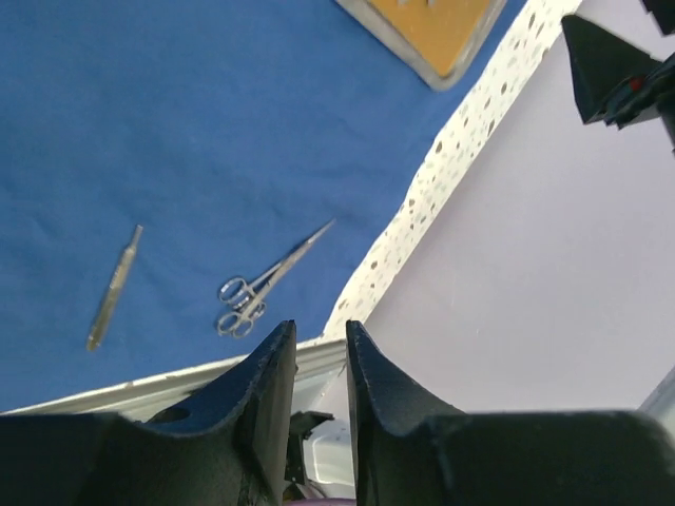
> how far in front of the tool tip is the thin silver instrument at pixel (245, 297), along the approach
Around 18.2 cm to go.
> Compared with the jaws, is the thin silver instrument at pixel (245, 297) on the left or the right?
The answer is left.
